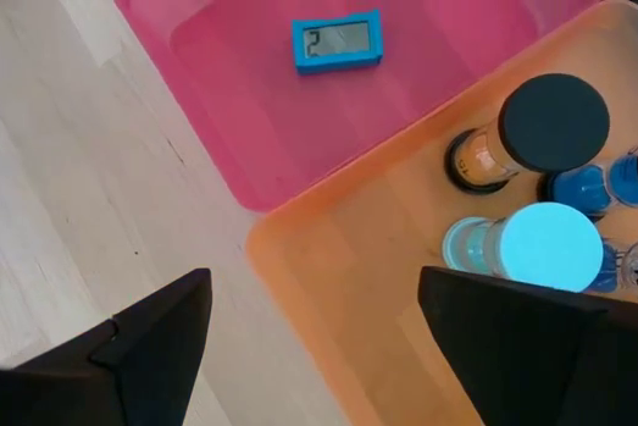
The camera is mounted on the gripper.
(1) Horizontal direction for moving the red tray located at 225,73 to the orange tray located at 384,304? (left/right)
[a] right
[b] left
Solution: a
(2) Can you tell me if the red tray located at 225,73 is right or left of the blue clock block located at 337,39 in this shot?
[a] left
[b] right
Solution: a
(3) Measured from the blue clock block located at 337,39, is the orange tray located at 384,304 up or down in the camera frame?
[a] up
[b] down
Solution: b
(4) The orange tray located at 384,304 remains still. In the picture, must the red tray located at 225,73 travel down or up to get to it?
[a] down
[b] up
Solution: a
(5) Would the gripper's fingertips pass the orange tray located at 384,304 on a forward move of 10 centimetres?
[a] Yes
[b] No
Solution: b
